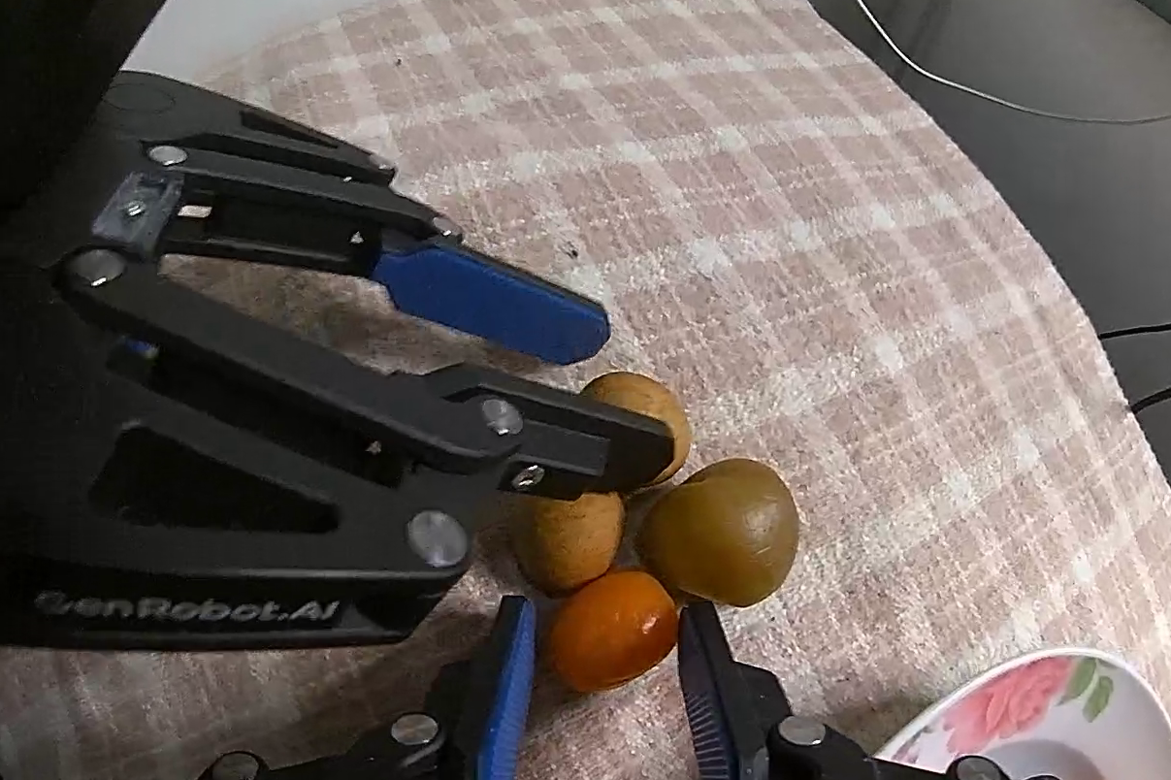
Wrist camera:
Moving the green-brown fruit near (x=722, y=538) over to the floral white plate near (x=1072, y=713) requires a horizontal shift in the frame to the right.
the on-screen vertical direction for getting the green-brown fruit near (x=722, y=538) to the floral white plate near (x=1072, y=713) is down
